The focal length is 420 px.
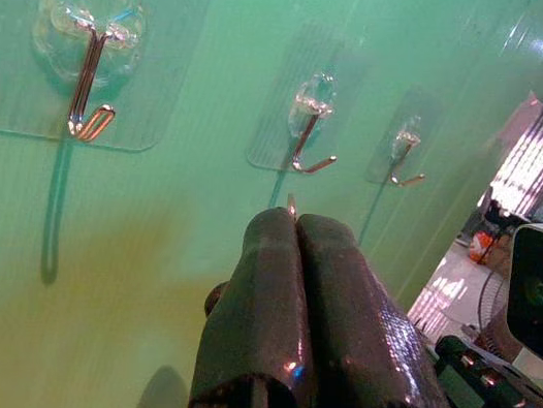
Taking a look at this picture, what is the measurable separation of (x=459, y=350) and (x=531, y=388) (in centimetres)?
2.0

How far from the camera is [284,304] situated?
0.202 ft

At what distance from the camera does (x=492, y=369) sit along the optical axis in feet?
0.41

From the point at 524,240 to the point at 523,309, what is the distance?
2.2cm

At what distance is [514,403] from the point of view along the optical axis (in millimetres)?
113

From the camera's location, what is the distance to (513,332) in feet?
0.46

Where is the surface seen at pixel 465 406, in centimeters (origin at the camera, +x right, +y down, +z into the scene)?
(5.5, 5.8, 12.3)

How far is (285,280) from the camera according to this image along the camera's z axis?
66 mm

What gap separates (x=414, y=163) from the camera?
0.27 meters

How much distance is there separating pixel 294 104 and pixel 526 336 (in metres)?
0.11

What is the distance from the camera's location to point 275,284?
0.211 feet

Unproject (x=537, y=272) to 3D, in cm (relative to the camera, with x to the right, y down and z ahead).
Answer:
(8.2, 2.1, 13.2)

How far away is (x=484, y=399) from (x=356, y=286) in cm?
8.1

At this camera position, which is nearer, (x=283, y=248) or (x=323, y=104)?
(x=283, y=248)

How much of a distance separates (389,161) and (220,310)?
19.7cm

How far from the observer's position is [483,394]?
0.12 meters

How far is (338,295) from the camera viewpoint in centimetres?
6.5

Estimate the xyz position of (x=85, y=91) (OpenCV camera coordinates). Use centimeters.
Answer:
(-4.5, -2.7, 10.0)
